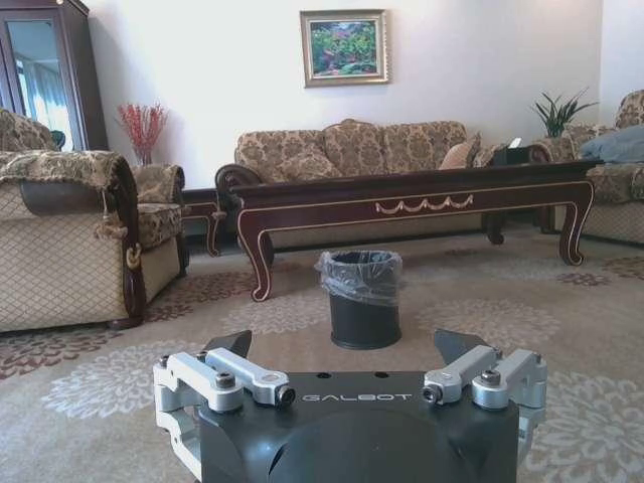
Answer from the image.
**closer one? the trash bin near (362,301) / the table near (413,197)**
It looks like the trash bin is nearer.

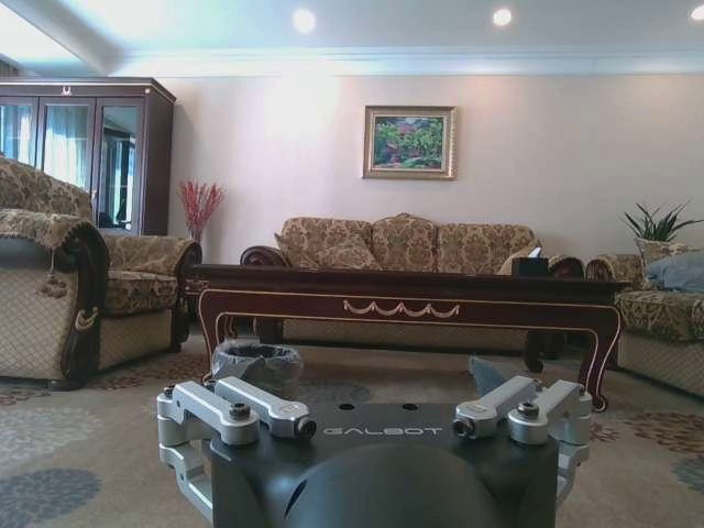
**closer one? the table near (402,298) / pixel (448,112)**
It looks like the table near (402,298) is nearer.

